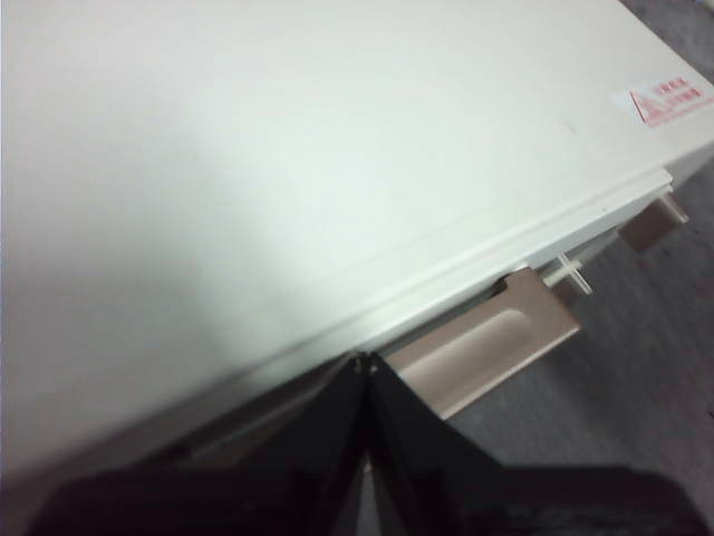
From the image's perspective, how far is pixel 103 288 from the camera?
0.410ft

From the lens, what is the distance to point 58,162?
140 mm

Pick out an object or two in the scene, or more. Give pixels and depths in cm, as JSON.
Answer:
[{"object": "beige handle", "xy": [491, 346], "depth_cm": 15.2}]

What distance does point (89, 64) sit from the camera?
0.523ft

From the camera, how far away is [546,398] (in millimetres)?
366

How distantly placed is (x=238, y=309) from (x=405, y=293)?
46 millimetres

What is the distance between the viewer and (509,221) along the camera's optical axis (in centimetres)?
16.5

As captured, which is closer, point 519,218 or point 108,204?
point 108,204

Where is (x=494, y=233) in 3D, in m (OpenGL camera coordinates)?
(0.041, 0.011, -0.161)

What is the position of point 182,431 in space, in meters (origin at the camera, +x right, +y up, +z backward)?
(-0.044, -0.039, -0.122)

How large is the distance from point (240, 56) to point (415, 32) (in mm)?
72

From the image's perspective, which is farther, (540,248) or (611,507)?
(540,248)

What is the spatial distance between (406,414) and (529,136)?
0.428 feet

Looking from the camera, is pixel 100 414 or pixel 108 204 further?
pixel 108 204

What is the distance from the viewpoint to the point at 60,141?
5.64 inches

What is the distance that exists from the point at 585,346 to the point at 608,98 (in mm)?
238

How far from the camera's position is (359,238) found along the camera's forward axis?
148mm

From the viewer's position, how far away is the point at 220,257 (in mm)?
135
